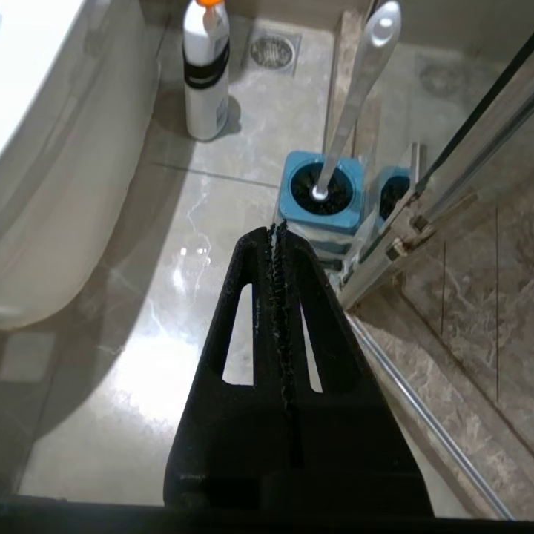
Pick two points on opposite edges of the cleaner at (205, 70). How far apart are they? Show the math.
True size ≈ 6.4 cm
Endpoints: (183, 70), (228, 70)
Size in the image = 228 − 183 = 45 px
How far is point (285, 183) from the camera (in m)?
0.591
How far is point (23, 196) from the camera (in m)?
0.414
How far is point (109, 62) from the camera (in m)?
0.547
